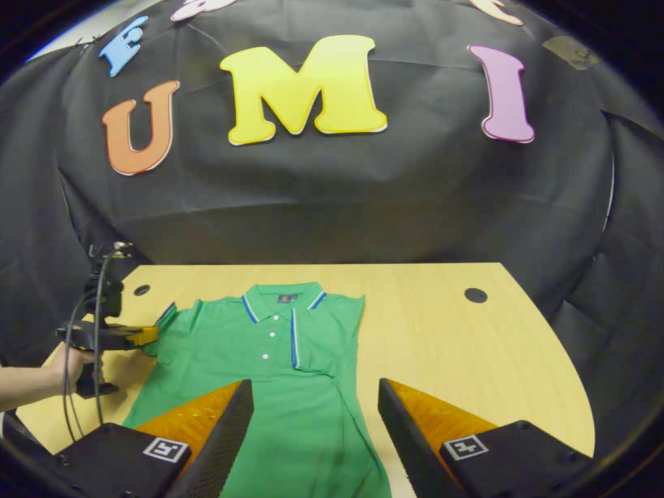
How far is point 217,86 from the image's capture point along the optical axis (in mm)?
466

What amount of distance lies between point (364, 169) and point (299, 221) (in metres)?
0.204

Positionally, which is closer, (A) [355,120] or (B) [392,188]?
(A) [355,120]

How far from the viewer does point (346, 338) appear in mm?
410

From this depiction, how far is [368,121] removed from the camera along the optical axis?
1.601ft

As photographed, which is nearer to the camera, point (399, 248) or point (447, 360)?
point (447, 360)

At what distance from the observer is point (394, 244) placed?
0.624m

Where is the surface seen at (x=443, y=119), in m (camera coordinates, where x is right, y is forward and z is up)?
(0.244, 0.460, 0.322)

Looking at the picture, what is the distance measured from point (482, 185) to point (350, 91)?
1.226 ft

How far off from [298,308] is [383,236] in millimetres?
281

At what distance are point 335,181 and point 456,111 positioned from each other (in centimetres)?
34.0

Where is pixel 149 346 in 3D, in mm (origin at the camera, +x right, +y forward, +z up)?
(-348, 374, -203)

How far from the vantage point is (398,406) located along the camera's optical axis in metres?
0.102

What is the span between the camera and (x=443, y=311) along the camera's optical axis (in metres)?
0.466

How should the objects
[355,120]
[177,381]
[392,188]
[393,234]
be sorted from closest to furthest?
1. [177,381]
2. [355,120]
3. [392,188]
4. [393,234]

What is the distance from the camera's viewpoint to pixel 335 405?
0.290 m

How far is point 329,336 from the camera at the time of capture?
0.415 m

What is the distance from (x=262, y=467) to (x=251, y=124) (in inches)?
27.52

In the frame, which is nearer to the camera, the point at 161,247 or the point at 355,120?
the point at 355,120

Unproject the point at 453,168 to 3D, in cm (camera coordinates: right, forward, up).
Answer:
(27.0, 50.9, 20.8)

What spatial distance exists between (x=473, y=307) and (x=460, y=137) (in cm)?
41.1

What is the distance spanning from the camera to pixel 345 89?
45.9 cm

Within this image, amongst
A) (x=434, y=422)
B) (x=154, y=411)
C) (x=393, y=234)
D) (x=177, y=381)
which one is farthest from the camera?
(x=393, y=234)
